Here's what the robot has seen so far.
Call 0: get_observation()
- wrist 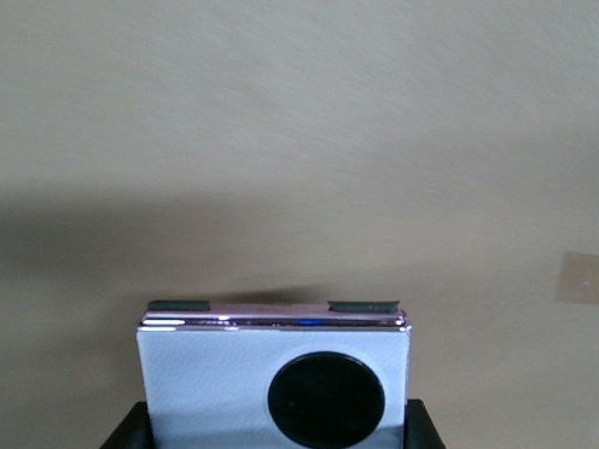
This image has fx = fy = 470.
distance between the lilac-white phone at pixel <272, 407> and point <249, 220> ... 2.9 in
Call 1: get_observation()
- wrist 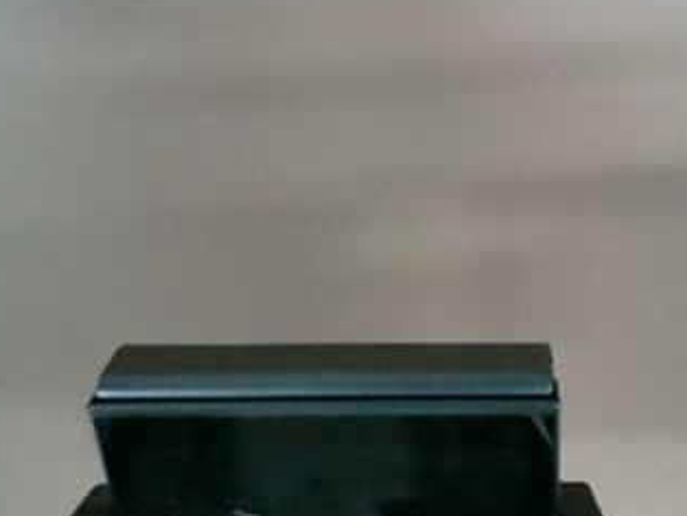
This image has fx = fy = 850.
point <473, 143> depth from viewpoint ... 9.1 in
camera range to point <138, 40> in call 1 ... 9.1 in
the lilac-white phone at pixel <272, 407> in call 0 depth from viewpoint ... 5.2 in
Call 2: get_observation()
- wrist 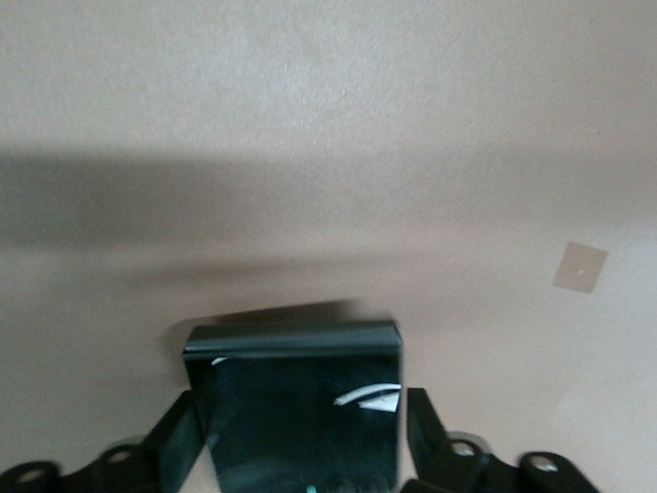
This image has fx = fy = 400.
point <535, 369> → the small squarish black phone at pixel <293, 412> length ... 6.1 in
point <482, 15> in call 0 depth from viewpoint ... 7.5 in
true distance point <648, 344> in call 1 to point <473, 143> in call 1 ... 3.2 in
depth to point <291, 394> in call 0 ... 5.1 in
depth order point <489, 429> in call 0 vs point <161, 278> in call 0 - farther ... point <489, 429> in call 0
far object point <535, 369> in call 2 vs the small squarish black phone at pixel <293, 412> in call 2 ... point <535, 369> in call 2
